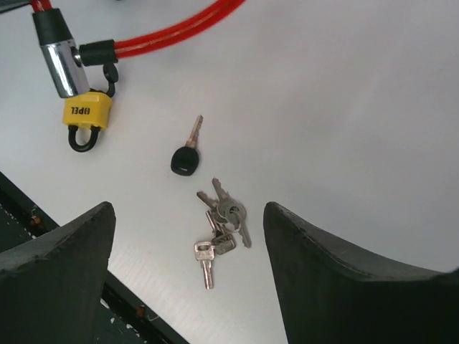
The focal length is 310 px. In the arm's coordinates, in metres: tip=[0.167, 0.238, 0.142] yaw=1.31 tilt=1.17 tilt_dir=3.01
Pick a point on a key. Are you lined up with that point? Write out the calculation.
Key: pixel (205, 252)
Where the gripper would land if it went straight down: (234, 230)
Error right in the image ≈ -0.026 m
Error up in the image ≈ -0.018 m
Image right, in the arm's axes = (cos(yaw), sin(yaw)) = (cos(1.31), sin(1.31)) = (0.258, 0.966)
Image up, in the arm's axes = (-sin(yaw), cos(yaw)) = (-0.966, 0.258)
Move = error right × image right + error up × image up = -0.026 × (0.258, 0.966) + (-0.018) × (-0.966, 0.258) = (0.011, -0.030) m
Goal = tip + move = (0.167, 0.238) + (0.011, -0.030) = (0.178, 0.208) m
Distance to move = √(0.011² + (-0.030)²) = 0.032 m
Lined up (within 0.02 m)? 0.032 ≥ 0.02, so no
